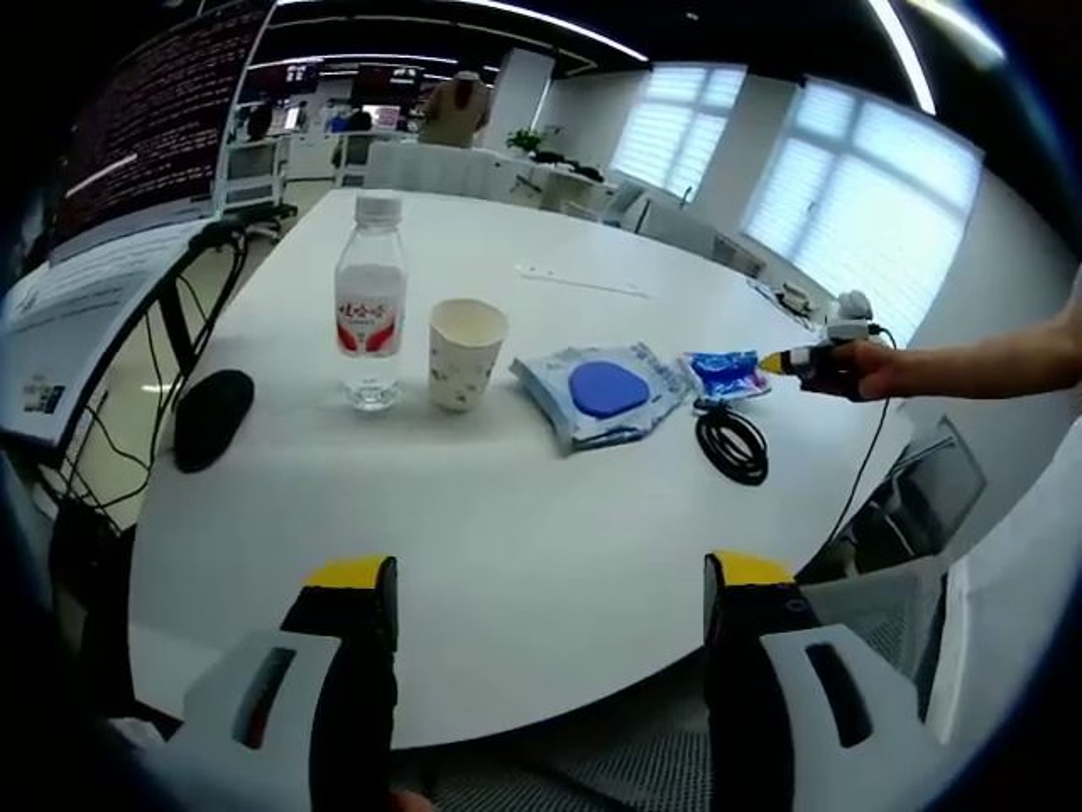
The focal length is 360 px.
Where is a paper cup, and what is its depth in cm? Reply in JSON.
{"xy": [465, 352], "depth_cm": 25.3}
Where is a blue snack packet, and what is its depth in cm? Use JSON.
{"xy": [727, 373], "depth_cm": 46.0}
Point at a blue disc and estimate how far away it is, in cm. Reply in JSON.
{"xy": [601, 393], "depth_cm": 37.2}
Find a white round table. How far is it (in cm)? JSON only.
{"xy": [508, 542], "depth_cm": 23.2}
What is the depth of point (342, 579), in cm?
8.1
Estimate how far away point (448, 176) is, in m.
0.967
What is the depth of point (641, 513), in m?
0.285
